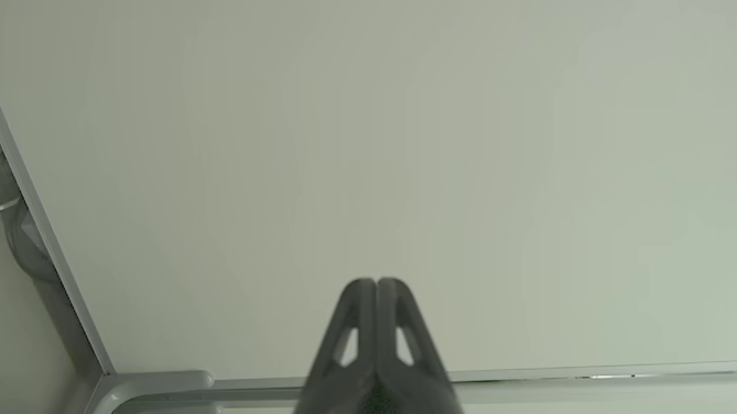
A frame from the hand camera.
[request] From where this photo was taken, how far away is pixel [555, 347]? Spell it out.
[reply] Eight hundred sixty-six millimetres.
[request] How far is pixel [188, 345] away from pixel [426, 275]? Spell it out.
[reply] Four hundred seven millimetres.
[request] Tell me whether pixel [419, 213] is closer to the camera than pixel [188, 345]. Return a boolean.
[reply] True
